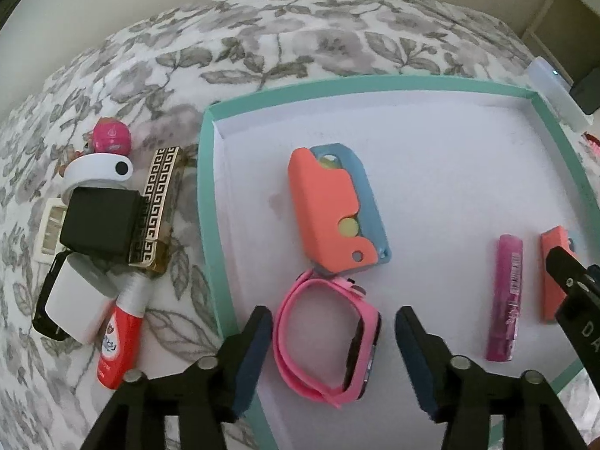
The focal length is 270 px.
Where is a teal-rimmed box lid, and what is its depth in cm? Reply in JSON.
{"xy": [210, 189], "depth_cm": 12.8}
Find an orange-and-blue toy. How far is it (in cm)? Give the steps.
Pixel: (335, 211)
Opposite edges: (296, 219), (373, 196)
Span in pixels = √((373 − 296)² + (219 − 196)²) = 80 px
Real span ≈ 4.1 cm
Distance = focal length × real span / span in pixels = 270 × 4.1 / 80 = 13.8 cm
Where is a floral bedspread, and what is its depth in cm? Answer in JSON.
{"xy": [268, 34], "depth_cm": 19.6}
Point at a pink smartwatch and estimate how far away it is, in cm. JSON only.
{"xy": [329, 338], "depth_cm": 13.1}
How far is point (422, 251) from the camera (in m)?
0.147
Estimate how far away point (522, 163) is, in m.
0.174
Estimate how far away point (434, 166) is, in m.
0.162
